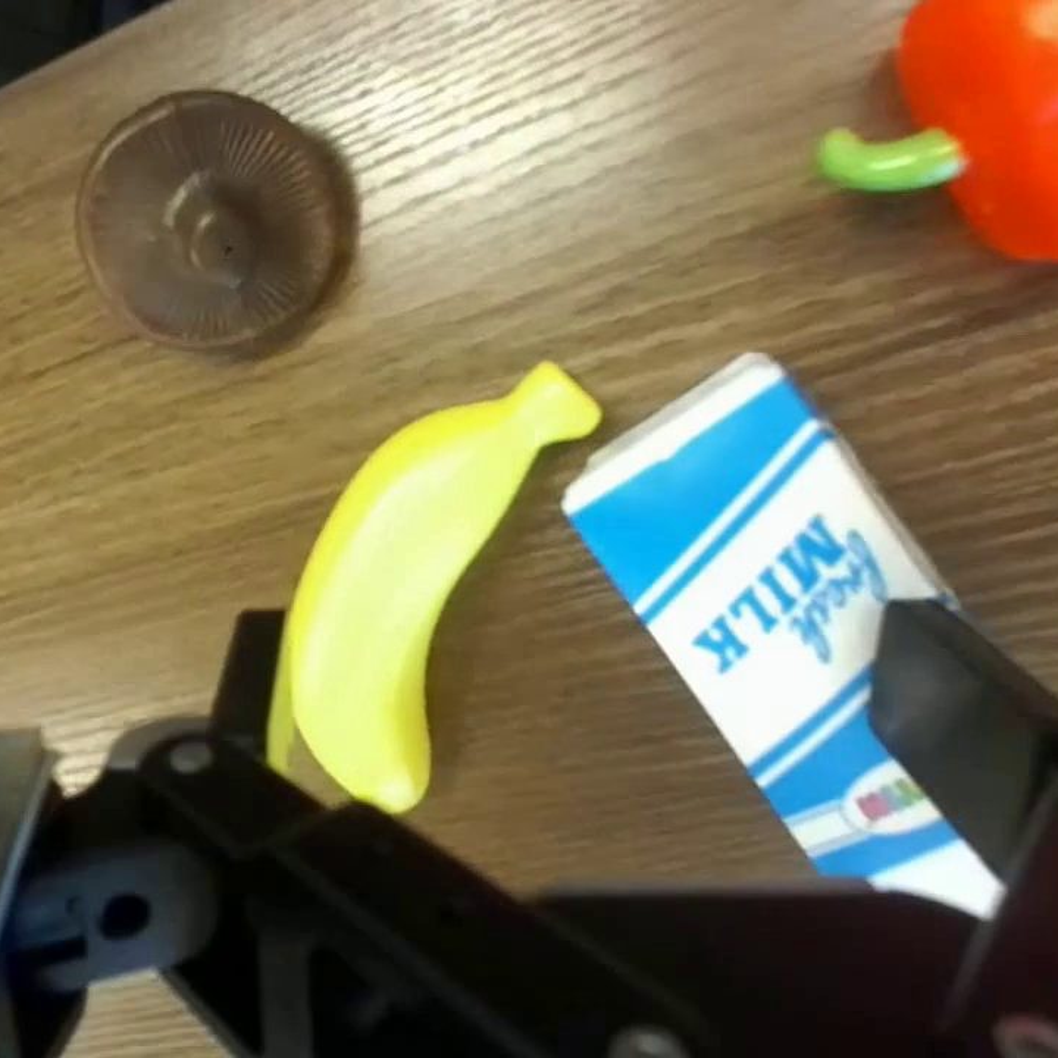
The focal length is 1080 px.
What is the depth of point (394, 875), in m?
0.09
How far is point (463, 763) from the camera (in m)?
0.24
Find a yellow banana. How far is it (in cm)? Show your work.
Pixel: (396, 587)
Edges: (323, 768), (496, 398)
Size in the image = √((496 - 323)² + (768 - 398)²) = 408 px
Physical size ≈ 8.3 cm
Depth = focal length · physical size / size in the image = 1080 · 8.3 / 408 = 22.0 cm
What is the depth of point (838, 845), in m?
0.18
